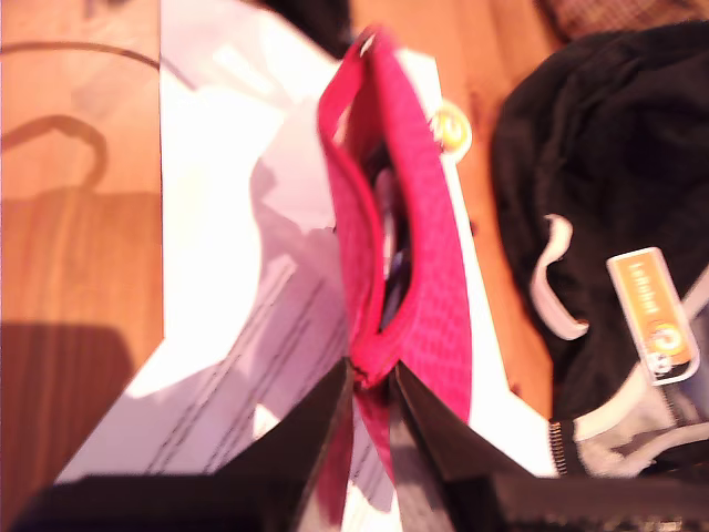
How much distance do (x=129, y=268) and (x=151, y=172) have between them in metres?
0.06

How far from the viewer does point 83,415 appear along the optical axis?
0.688ft

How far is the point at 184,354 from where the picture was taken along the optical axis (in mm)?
237

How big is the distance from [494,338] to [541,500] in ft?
0.96

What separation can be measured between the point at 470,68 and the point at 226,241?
0.928ft

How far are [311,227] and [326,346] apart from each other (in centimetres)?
7.1

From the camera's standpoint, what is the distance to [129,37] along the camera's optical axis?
0.927 feet

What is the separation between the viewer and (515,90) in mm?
417

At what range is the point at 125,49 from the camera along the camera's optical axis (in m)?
0.28

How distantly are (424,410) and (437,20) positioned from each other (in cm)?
41.6

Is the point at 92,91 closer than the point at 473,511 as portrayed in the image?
No

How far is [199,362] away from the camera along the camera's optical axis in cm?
23.9

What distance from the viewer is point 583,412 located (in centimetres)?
34.2

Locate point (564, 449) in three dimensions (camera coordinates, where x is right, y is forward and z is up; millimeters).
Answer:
(129, 322, -115)

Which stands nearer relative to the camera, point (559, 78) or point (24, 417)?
point (24, 417)

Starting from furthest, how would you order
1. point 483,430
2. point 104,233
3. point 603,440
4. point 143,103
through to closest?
point 603,440
point 483,430
point 143,103
point 104,233

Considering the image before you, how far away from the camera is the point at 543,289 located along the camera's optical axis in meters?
0.34

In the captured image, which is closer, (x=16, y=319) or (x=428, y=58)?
(x=16, y=319)

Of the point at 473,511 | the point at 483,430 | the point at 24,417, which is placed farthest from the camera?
the point at 483,430

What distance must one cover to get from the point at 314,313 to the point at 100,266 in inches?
4.22

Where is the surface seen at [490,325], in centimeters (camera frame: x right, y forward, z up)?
(8.7, 34.0, -3.8)

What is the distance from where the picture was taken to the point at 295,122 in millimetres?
319

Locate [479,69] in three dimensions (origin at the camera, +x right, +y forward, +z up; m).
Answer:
(0.102, 0.439, 0.174)
